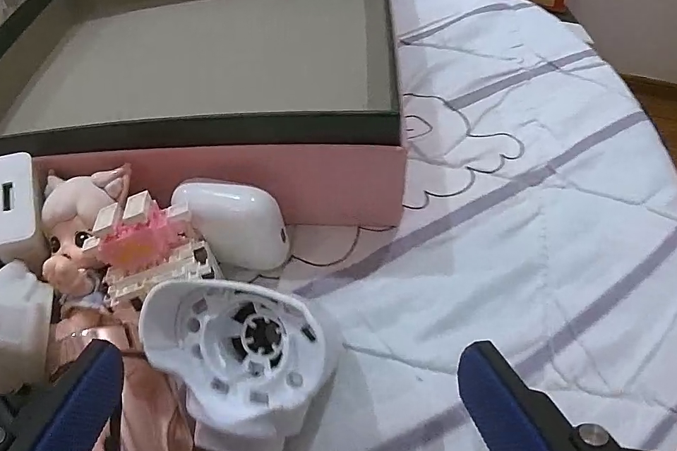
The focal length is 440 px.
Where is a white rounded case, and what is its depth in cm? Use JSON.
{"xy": [234, 224], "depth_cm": 15.2}
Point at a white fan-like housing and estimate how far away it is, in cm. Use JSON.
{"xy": [244, 358], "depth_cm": 13.3}
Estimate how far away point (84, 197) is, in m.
0.155
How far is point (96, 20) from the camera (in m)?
0.334
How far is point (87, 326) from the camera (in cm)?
14.4
